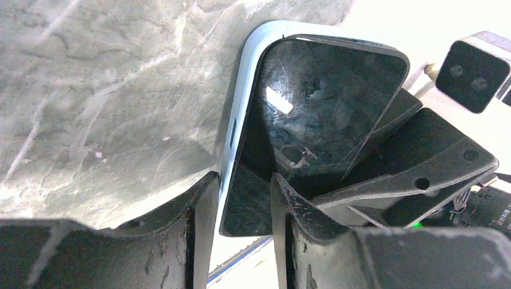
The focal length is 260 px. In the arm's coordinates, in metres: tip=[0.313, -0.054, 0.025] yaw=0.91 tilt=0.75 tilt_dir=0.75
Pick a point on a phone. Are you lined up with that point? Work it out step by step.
Phone: at (325, 102)
Going straight down, the gripper lands at: (244, 176)
Offset right in the image ≈ 0.041 m
Offset up in the image ≈ 0.041 m
Image right, in the arm's axes = (cos(yaw), sin(yaw)) = (cos(0.91), sin(0.91)) = (0.614, 0.790)
Image up, in the arm's axes = (-sin(yaw), cos(yaw)) = (-0.790, 0.614)
Move = offset right × image right + offset up × image up = 0.041 × (0.614, 0.790) + 0.041 × (-0.790, 0.614) = (-0.007, 0.058) m
New position = tip + move = (0.313, -0.054) + (-0.007, 0.058) = (0.306, 0.004) m
Distance to move = √((-0.007)² + 0.058²) = 0.058 m
Lined up (within 0.02 m)? 0.058 ≥ 0.02, so no
